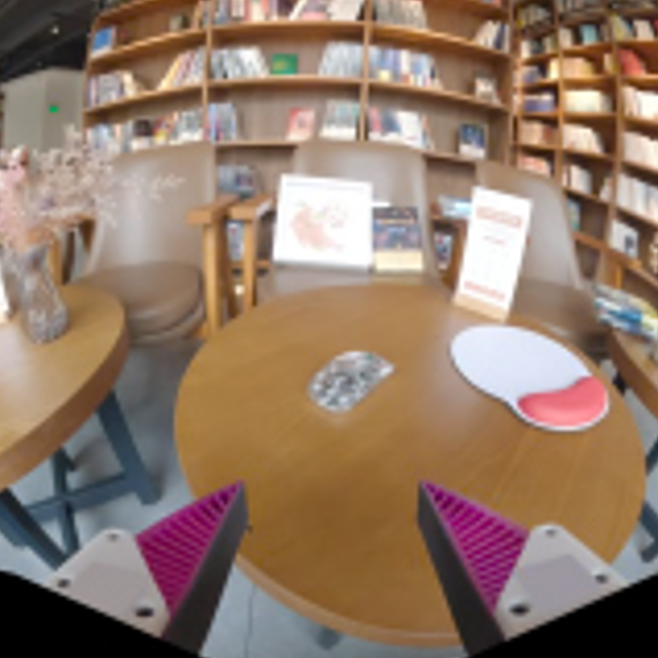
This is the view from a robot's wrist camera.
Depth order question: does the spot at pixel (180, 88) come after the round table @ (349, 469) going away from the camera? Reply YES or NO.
YES
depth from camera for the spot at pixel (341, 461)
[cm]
about 31.4 cm
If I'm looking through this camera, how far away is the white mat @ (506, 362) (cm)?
about 47.4 cm
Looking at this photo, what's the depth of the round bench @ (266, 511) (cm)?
about 26.2 cm
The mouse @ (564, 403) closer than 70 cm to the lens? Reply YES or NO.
YES
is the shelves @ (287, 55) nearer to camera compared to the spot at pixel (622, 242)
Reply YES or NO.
YES
